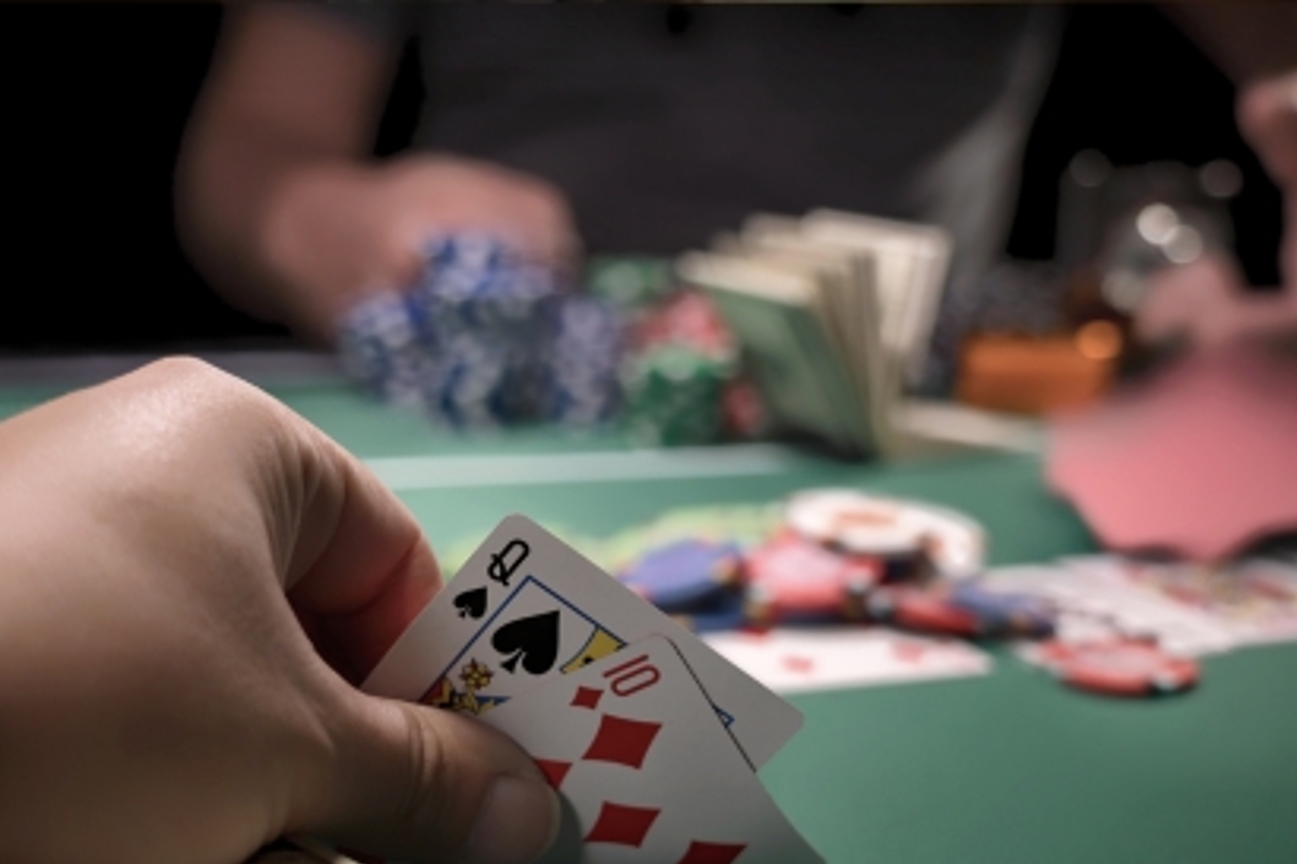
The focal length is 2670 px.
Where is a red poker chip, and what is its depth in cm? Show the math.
Position in the image: (1121, 666)
Opposite edges: (1039, 653), (1200, 675)
Apparent span = √((1200 - 1039)² + (675 - 653)²) = 162 px
Physical span ≈ 3.5 cm
Distance from the camera = focal length · physical span / apparent span = 2670 · 3.5 / 162 = 57.7 cm
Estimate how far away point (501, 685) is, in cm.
42.4
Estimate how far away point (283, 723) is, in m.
0.383
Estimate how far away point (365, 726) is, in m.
0.398
